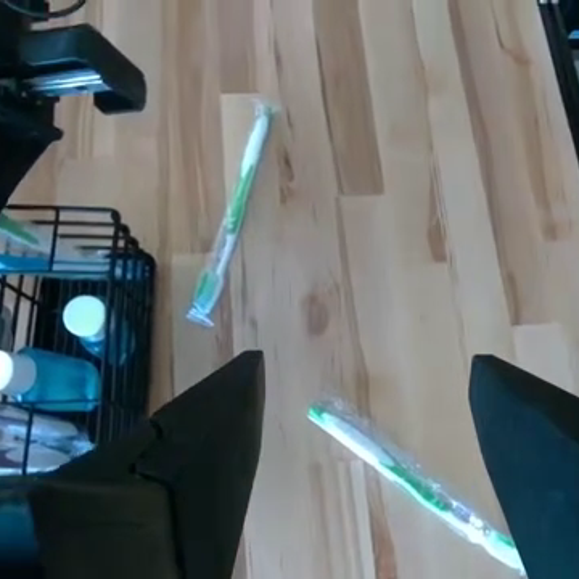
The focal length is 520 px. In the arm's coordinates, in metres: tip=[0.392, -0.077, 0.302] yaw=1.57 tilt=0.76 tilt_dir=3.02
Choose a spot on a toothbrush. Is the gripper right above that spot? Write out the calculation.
Toothbrush: at (211, 279)
Spot straight below the gripper: (289, 477)
Offset right in the image ≈ -0.063 m
Offset up in the image ≈ 0.139 m
Image right, in the arm's axes = (cos(yaw), sin(yaw)) = (cos(1.57), sin(1.57)) = (0.001, 1.000)
Image up, in the arm's axes = (-sin(yaw), cos(yaw)) = (-1.000, 0.001)
Move = offset right * image right + offset up * image up = -0.063 * (0.001, 1.000) + 0.139 * (-1.000, 0.001) = (-0.139, -0.063) m
New position = tip + move = (0.392, -0.077) + (-0.139, -0.063) = (0.253, -0.140) m
Distance to move = sqrt((-0.139)^2 + (-0.063)^2) = 0.153 m
Lined up (within 0.02 m)? 0.153 >= 0.02, so no
